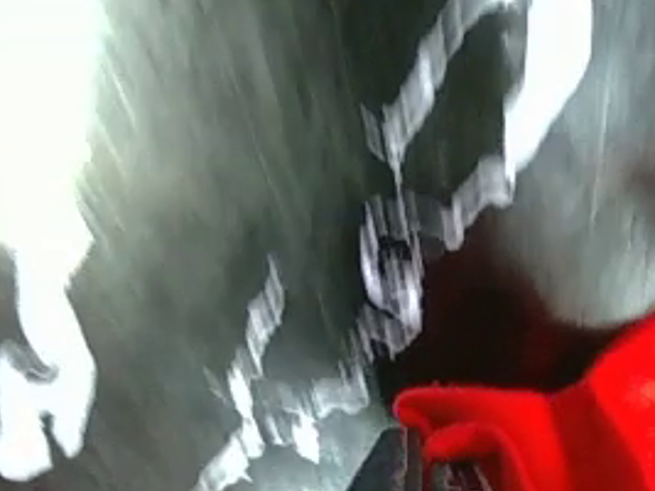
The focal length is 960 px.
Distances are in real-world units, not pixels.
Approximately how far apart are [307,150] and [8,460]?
73 mm

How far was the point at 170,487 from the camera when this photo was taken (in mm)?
162

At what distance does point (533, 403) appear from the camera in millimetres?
144

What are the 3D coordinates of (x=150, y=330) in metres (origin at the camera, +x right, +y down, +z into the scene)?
(-0.026, 0.013, 0.147)

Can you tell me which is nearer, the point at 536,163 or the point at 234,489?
the point at 536,163

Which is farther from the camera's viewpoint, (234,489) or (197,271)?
(234,489)

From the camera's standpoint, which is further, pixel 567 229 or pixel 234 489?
pixel 234 489

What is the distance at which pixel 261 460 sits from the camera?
15.9cm

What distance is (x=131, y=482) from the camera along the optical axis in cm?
16.1

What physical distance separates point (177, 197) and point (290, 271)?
0.02m

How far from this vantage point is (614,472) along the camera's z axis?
140mm

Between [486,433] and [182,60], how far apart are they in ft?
0.22

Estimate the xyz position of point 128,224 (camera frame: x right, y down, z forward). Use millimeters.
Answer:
(-27, -3, 139)

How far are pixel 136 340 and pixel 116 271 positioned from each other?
0.01m

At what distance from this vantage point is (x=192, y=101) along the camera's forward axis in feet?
0.43

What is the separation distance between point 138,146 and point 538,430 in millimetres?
71

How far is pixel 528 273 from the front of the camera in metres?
0.14

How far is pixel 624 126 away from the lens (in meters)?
0.13

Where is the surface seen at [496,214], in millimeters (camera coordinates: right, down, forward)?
(24, -4, 137)

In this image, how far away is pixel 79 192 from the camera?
136 mm
